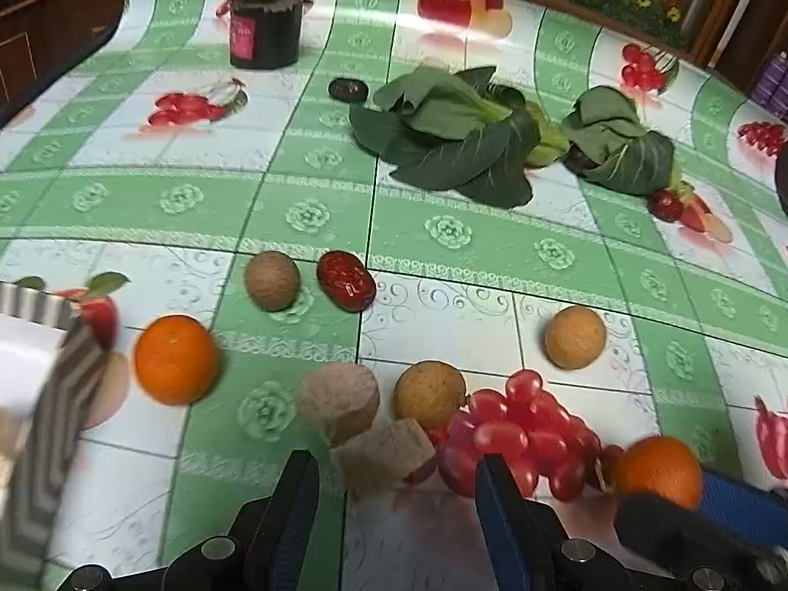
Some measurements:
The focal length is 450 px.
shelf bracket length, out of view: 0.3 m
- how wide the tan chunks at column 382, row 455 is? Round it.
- 3 cm
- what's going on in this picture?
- a gripper is reaching over a table with a green and white patterned tablecloth, where small oranges, leafy greens, a wrinkly red date, round brown items and pale chunks are spread out.
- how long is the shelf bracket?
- 0.3 m
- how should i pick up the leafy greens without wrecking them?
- grip them gently by the thicker stems so the leaves don't tear.
